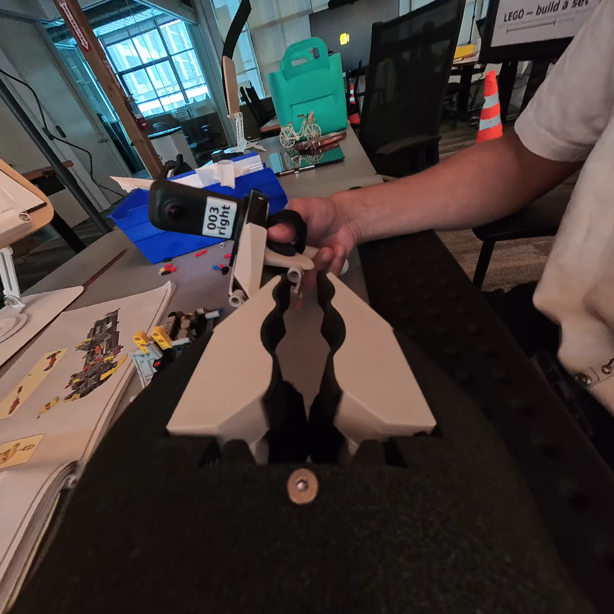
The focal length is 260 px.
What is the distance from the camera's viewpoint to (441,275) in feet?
0.861

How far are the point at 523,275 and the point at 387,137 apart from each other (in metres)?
0.893

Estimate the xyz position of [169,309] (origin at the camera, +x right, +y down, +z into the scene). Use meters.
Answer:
(-0.193, 0.003, 0.362)

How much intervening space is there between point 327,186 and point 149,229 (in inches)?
15.65

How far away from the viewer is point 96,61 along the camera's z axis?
3.108 m

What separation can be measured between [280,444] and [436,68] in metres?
1.250

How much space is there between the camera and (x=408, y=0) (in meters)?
4.683

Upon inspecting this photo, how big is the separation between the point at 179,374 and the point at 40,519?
0.212 metres

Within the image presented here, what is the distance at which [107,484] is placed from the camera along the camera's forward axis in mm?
53

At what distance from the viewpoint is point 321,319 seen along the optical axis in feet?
0.922

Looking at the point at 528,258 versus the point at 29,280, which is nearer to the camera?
the point at 528,258

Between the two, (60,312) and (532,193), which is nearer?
(532,193)

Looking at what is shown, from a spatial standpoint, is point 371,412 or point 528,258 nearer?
point 371,412

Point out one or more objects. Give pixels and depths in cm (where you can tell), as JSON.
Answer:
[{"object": "blue bin", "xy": [168, 244], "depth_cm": 47.2}, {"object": "open instruction booklet", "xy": [83, 349], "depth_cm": 33.0}, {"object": "half-built lego model", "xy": [172, 335]}, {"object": "worktop", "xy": [199, 282], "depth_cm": 40.1}]

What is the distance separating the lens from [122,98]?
3355 millimetres

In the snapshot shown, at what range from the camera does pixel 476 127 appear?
3.277 meters

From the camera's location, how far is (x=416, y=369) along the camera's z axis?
0.080 m

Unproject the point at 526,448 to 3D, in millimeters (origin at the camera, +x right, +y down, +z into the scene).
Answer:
(120, 77, 140)
